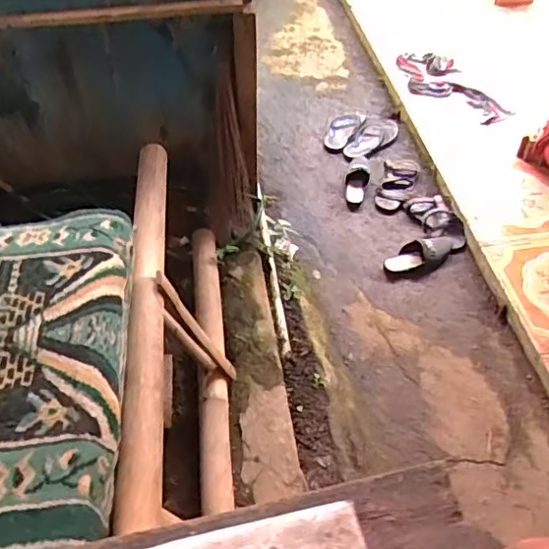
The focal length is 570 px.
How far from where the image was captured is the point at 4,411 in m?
0.794

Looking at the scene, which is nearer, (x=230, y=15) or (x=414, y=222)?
(x=230, y=15)

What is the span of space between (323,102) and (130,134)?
953 mm

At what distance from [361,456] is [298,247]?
0.697 m

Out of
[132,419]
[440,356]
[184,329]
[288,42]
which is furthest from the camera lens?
[288,42]

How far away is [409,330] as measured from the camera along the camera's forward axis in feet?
5.323

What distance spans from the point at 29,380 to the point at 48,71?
3.062ft

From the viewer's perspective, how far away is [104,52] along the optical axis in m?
1.439

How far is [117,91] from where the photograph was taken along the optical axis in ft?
5.006

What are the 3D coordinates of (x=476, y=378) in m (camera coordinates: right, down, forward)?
(0.537, 0.276, 1.523)

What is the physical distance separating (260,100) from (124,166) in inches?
32.24

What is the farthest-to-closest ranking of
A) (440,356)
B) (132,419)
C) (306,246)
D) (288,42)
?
(288,42) → (306,246) → (440,356) → (132,419)

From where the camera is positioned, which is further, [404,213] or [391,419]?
[404,213]

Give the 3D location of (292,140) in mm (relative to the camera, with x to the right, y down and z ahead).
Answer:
(70, -515, 2198)

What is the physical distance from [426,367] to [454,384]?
3.25 inches

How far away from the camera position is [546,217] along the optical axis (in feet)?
6.114

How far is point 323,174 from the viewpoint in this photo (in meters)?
2.070

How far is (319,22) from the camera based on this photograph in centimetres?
263.5

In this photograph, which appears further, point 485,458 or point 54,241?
point 485,458

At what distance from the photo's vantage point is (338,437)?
53.10 inches

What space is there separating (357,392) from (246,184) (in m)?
0.675

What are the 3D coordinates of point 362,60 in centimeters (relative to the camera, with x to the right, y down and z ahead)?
(37.9, -92.1, 246.9)

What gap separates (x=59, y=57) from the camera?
1.426 meters
